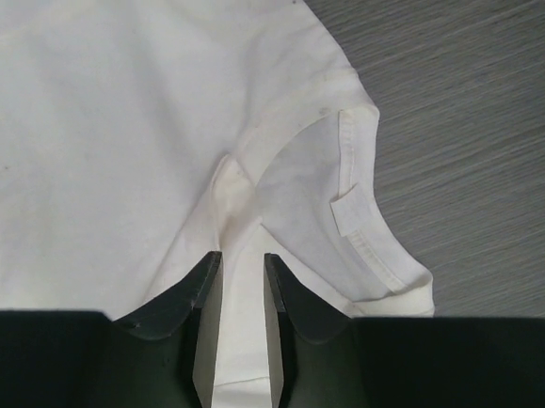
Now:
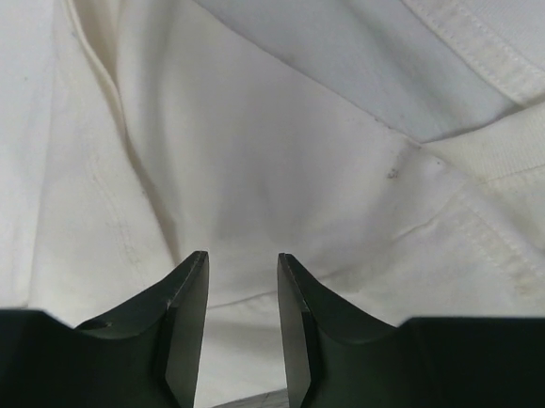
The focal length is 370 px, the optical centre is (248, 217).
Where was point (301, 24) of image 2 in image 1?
[307, 244]
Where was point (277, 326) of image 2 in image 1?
[269, 392]
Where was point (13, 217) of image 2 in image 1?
hidden
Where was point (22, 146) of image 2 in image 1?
[126, 278]
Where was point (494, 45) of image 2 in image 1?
[384, 264]
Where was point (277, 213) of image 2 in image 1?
hidden
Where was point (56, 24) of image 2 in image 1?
[175, 220]
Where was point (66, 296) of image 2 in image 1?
hidden
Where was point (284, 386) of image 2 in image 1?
out of view
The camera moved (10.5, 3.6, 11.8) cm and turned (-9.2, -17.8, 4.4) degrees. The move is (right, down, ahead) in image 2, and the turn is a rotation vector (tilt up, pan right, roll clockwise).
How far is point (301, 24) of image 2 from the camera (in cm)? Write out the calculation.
In image 1: (307, 244)
Lens distortion: small
With the camera's turn undone = (307, 244) rotated by (9.2, 17.8, -4.4) degrees = (436, 174)
Disparity in y = 174 − 24 = 150 px
Pixels from centre = 174 − 217 = -43 px
Depth = (focal length × move down − pixels from centre × move ahead) ÷ disparity = (370 × 3.6 − (-43) × 11.8) ÷ 150 = (1332 − (-507.4)) ÷ 150 = 1839.4 ÷ 150 = 12.3 cm
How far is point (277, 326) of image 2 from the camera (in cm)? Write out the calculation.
In image 1: (269, 392)
Lens distortion: small
With the camera's turn undone = (269, 392) rotated by (9.2, 17.8, -4.4) degrees = (397, 327)
Disparity in x = 397 − 277 = 120 px
Pixels from centre = 397 − 248 = 149 px
Depth = (focal length × move right − pixels from centre × move ahead) ÷ disparity = (370 × 10.5 − 149 × 11.8) ÷ 120 = (3885 − 1758.2) ÷ 120 = 2126.8 ÷ 120 = 17.7 cm
